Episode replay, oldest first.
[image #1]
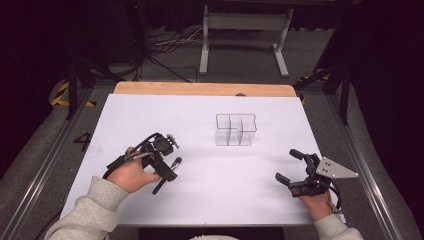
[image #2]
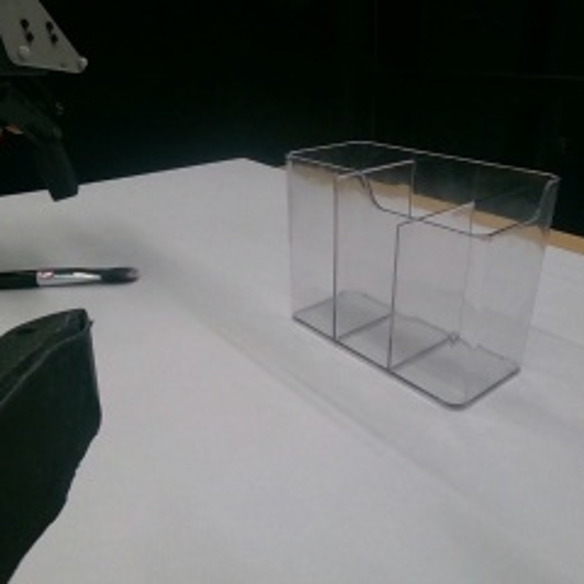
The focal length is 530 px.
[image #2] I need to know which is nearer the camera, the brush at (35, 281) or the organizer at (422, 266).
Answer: the organizer
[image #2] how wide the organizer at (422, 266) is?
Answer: 13.2 centimeters
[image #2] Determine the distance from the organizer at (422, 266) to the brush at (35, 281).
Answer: 28.2 centimeters
